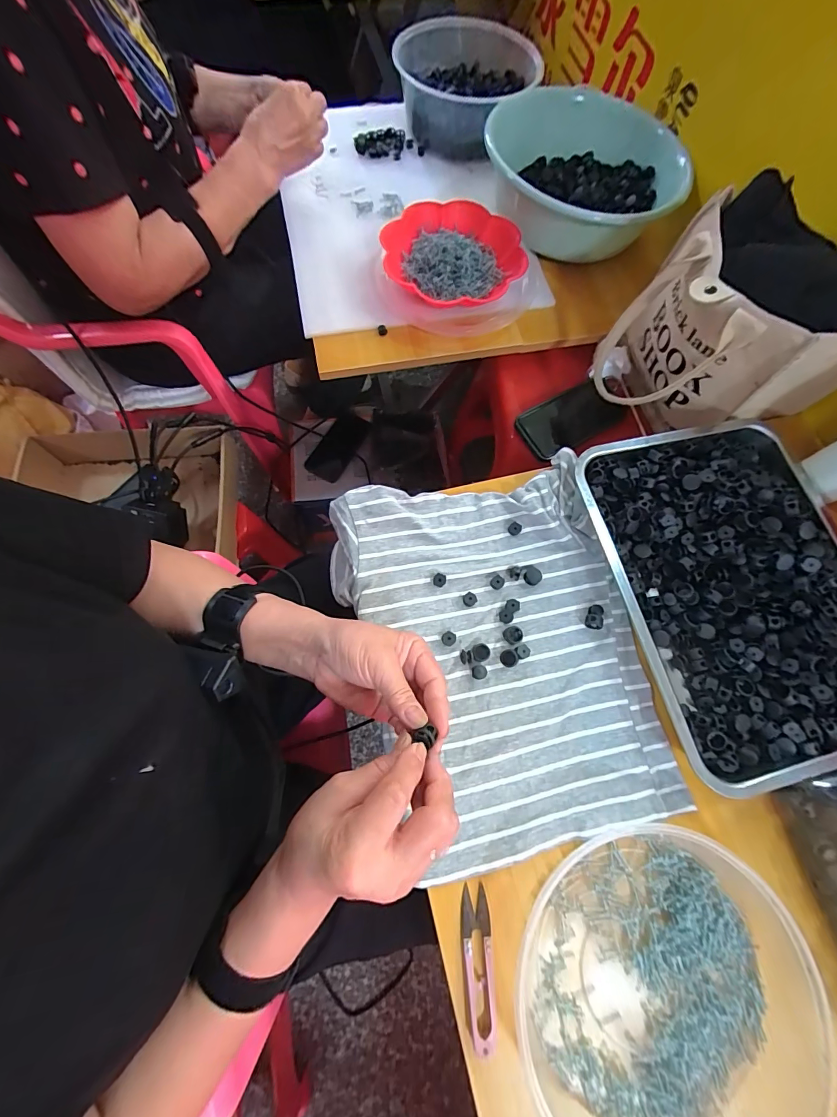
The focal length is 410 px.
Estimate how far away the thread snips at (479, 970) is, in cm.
32.5
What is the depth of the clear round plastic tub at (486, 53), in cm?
68.9
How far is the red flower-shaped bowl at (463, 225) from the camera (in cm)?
60.2
